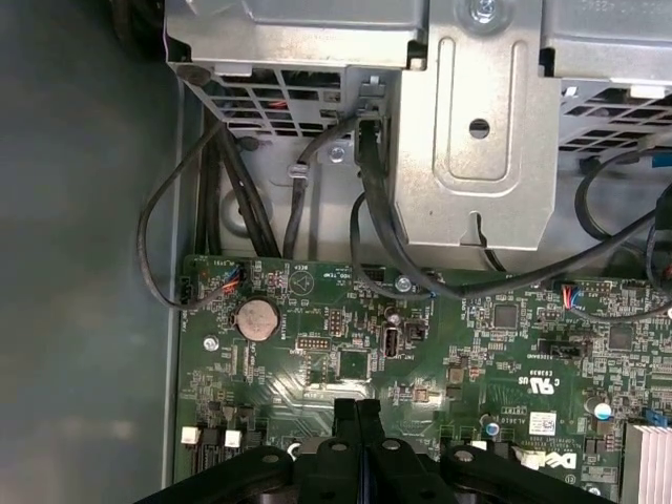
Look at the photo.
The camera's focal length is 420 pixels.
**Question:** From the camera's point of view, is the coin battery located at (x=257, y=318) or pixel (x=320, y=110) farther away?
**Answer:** The coin battery located at (x=257, y=318).

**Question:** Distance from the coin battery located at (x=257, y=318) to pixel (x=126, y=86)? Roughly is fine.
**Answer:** I get 11cm.

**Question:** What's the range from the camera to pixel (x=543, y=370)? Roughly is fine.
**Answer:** Looks like 21cm.

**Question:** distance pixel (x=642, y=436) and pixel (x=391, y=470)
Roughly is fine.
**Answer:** roughly 17cm

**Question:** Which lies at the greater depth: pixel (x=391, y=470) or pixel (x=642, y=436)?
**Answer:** Pixel (x=642, y=436), I'd say.

